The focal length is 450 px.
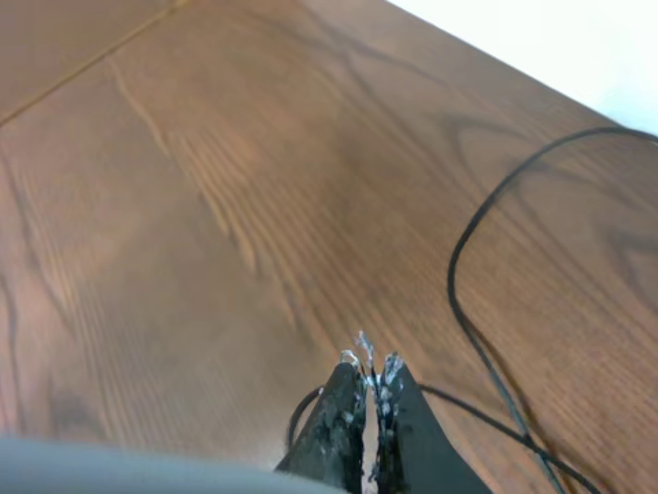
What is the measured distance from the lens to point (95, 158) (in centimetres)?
60.2

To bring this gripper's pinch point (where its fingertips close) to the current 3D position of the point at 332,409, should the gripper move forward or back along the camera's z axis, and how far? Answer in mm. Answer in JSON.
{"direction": "back", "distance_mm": 22}

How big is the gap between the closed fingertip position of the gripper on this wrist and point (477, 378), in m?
0.265

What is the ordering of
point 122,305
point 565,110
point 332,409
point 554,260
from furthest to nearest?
point 122,305 → point 565,110 → point 554,260 → point 332,409

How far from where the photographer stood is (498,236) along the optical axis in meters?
0.377

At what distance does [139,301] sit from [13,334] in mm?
152

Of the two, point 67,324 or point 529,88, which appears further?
point 67,324

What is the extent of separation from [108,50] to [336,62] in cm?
40.8

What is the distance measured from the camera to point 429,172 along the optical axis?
43.1 centimetres

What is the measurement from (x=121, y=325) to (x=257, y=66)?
36.3 centimetres

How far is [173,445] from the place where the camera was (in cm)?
38.1

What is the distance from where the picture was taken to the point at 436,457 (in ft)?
0.188

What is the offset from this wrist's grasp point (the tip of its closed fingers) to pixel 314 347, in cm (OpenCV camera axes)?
(-1.9, 5.1, 28.7)

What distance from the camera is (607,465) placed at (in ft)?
0.911

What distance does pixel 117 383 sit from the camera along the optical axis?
42.7 cm

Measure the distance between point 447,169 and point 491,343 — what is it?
6.91 inches

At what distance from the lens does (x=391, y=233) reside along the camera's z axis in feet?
1.349

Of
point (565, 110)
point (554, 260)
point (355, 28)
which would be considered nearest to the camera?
point (554, 260)

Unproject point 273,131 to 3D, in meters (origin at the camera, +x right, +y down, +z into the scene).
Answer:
(-0.064, -0.136, 0.526)

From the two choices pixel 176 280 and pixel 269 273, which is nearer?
pixel 269 273

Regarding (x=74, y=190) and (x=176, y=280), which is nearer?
(x=176, y=280)

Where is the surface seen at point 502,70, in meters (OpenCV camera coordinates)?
(0.187, -0.190, 0.464)

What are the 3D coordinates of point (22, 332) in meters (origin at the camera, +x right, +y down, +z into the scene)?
(-0.323, 0.091, 0.494)

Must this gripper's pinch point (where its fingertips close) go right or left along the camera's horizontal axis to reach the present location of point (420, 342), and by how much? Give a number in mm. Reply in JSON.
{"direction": "right", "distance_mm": 67}

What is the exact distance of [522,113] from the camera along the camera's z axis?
43.0 cm

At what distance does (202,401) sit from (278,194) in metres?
0.214

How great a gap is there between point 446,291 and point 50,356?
0.397 metres
